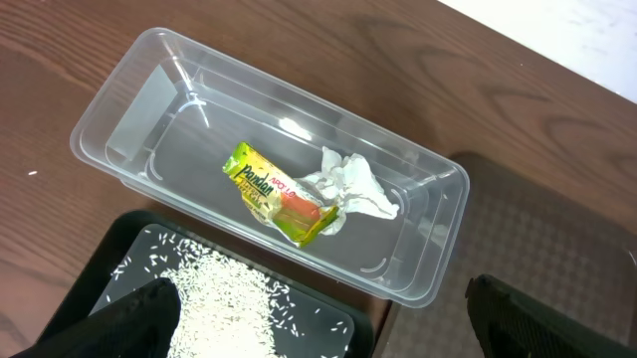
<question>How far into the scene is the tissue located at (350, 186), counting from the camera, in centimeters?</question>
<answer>Around 33.9cm</answer>
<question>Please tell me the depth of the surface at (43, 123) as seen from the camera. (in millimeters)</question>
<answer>Around 354mm</answer>
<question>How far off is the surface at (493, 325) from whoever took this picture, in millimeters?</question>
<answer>Around 84mm</answer>
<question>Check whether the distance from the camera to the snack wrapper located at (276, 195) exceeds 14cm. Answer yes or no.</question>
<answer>Yes</answer>
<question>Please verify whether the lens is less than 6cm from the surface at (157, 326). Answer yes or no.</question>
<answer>No</answer>
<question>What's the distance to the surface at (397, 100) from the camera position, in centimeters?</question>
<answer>Around 42.1cm</answer>
